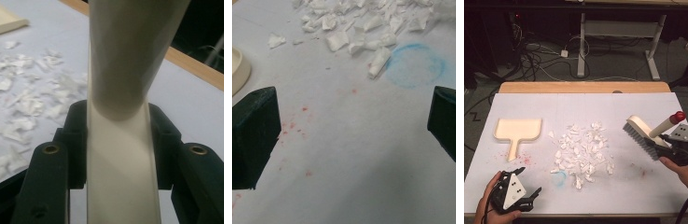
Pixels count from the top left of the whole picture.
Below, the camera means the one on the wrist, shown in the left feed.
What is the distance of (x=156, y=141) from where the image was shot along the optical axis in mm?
85

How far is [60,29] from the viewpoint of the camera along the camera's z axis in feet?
1.429

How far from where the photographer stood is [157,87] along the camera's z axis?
36.3 cm

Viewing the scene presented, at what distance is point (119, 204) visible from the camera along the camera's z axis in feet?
0.235

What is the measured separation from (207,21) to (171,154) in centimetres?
172.8

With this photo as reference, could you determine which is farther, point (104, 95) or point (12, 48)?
point (12, 48)

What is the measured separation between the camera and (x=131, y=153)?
83 mm

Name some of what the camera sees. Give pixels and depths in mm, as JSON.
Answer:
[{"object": "pale handle", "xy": [119, 154], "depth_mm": 82}]

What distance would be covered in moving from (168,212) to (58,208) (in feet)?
0.674

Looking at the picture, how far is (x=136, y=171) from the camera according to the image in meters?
0.079

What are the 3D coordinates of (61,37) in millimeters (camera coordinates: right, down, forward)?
(-106, -154, 413)

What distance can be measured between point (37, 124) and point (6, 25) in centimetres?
24.4

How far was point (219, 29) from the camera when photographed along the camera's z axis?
1.486m

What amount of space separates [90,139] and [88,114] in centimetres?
1.3

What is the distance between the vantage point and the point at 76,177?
7.8cm

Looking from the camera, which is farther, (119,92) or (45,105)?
(45,105)

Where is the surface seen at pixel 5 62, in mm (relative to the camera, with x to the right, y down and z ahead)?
(-181, -85, 330)

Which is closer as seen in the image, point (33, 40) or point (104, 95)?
point (104, 95)
